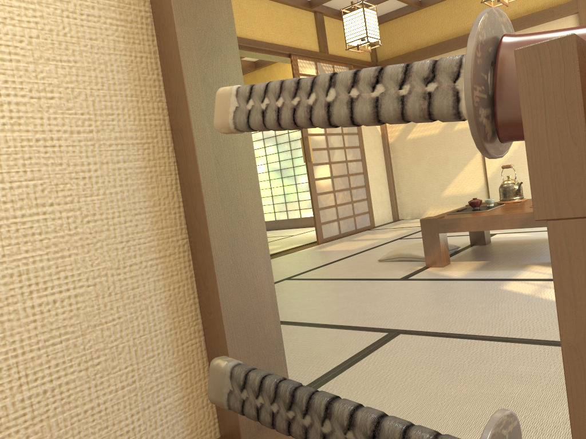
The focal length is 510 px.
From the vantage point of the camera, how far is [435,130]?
7.17 m

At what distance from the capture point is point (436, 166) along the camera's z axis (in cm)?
723

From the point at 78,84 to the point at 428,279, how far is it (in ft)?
8.64

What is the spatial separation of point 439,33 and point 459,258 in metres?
4.29

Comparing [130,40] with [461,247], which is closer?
[130,40]

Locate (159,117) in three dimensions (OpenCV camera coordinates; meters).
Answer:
(-0.30, -0.23, 1.16)

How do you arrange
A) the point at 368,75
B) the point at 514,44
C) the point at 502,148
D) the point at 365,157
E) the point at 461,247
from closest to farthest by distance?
the point at 514,44, the point at 502,148, the point at 368,75, the point at 461,247, the point at 365,157

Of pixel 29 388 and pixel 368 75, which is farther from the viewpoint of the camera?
pixel 29 388

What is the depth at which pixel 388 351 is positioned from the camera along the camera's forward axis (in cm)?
202

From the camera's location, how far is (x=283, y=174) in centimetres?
905

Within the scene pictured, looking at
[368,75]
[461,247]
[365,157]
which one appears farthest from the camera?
[365,157]

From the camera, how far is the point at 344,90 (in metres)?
0.35

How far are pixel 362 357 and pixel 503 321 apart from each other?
0.66 metres

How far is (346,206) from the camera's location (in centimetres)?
658

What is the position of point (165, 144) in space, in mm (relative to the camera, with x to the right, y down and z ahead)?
(-293, -171, 1164)

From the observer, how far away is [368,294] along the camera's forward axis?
3.07m

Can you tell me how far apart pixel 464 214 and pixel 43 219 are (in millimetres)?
3105

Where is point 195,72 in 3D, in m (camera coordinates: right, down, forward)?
(-0.22, -0.33, 1.15)

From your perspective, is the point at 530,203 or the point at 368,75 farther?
the point at 530,203

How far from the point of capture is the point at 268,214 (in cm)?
942

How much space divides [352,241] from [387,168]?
7.20 feet

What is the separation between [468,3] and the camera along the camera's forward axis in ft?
21.7
